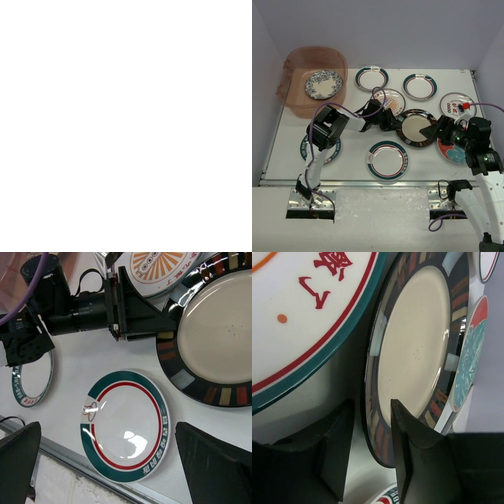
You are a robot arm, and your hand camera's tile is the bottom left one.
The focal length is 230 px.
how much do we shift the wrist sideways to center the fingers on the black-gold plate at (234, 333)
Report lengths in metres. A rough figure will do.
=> Just about 0.18 m to the right.
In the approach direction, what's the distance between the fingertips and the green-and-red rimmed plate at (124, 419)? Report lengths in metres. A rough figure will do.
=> 0.16 m.
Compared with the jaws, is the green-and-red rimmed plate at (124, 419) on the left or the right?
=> Hmm, right.
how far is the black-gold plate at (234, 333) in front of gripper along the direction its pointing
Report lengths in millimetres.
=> Roughly 188 mm.
